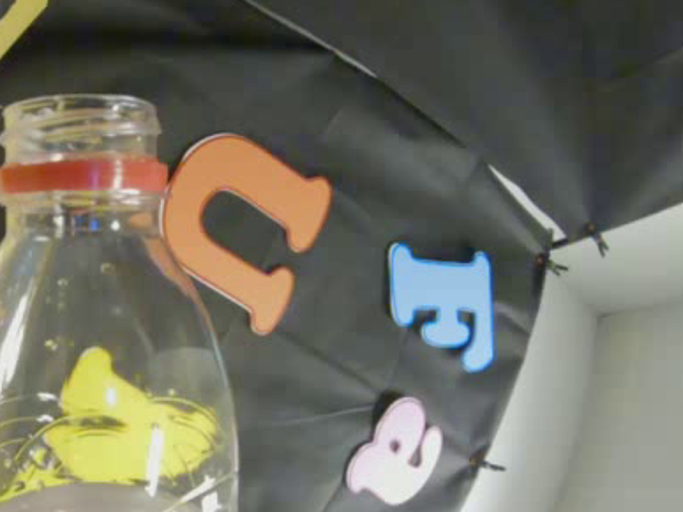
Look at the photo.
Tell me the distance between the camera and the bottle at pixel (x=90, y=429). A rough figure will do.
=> 8 cm.
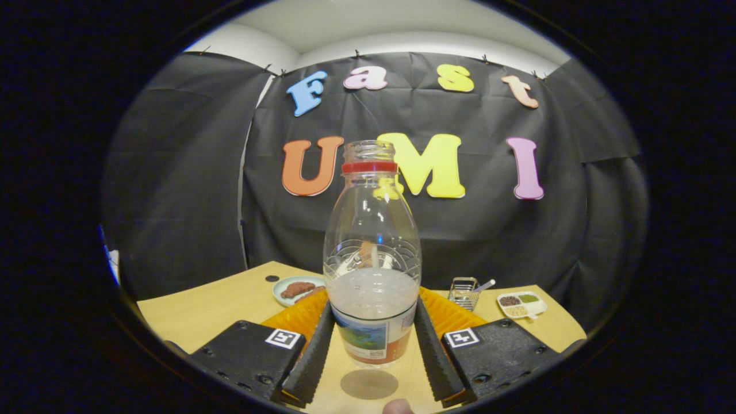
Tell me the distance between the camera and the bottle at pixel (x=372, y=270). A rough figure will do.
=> 9 cm.
